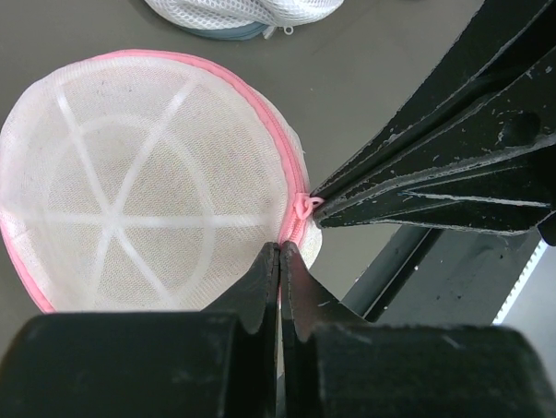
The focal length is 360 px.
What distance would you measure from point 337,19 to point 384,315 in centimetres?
28.6

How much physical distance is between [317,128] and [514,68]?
0.24m

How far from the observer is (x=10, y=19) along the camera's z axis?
244 millimetres

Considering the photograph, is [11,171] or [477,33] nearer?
[477,33]

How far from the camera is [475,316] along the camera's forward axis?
1.245ft

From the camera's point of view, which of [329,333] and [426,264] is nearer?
[329,333]

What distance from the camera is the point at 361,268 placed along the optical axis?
0.34 m

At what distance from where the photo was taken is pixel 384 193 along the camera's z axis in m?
0.12

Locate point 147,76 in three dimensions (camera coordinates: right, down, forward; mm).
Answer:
(-55, -56, 150)

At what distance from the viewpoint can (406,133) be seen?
0.11m

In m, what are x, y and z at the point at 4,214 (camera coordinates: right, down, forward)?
(-0.132, 0.003, 0.171)

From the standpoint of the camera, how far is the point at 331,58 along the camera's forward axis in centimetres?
33.8

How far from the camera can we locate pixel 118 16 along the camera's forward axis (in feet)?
0.89

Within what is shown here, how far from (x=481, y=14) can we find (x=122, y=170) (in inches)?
5.42

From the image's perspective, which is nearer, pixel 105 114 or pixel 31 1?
pixel 105 114

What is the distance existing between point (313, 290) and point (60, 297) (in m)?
0.13

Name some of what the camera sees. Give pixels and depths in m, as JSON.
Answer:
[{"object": "laundry bag", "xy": [136, 196], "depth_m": 0.151}]

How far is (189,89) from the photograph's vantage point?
0.15 meters
